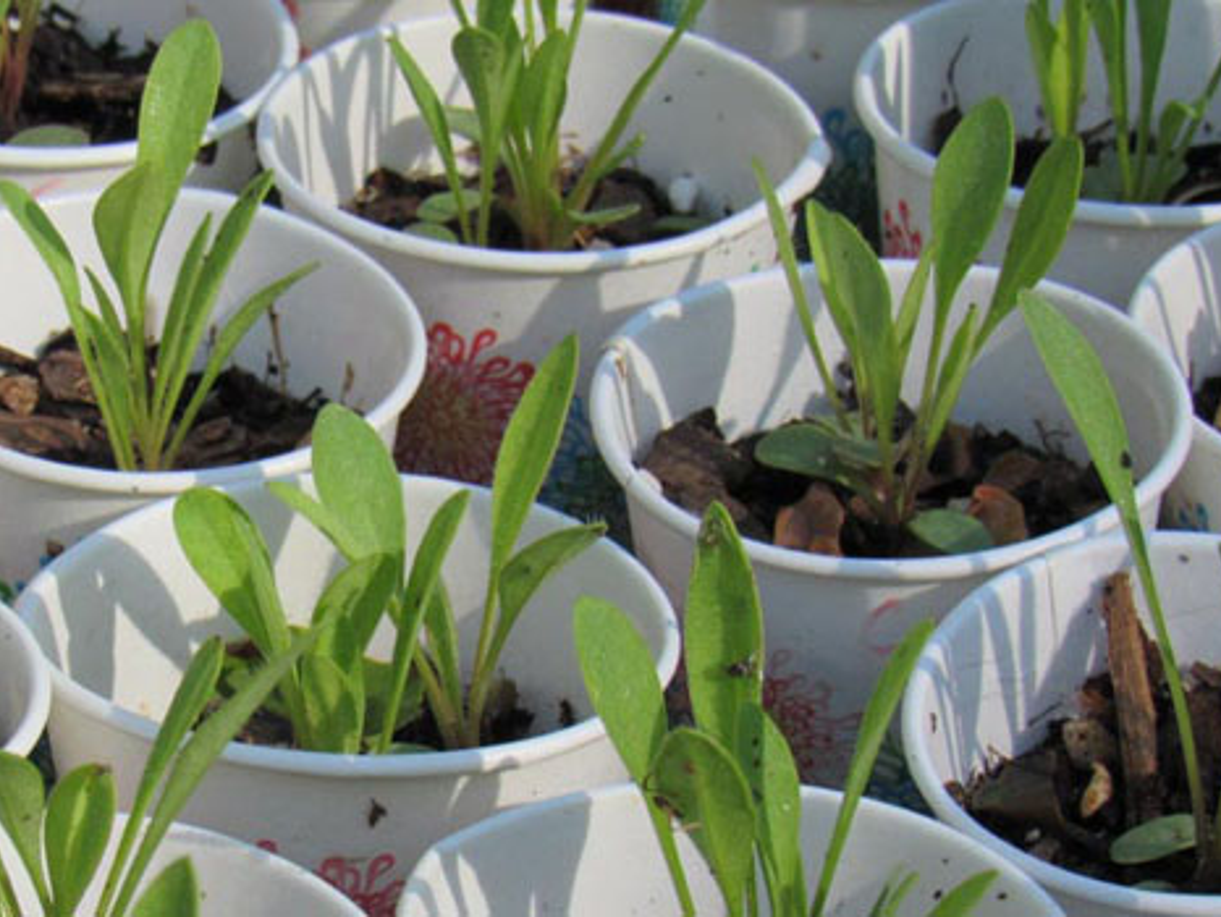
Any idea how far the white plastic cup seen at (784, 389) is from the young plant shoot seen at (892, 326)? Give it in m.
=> The distance is about 0.046 m.
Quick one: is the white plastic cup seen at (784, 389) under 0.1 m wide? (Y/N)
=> Y
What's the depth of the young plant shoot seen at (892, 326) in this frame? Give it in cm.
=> I'd say 49.5 cm.
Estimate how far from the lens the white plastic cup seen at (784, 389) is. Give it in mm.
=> Roughly 539 mm.
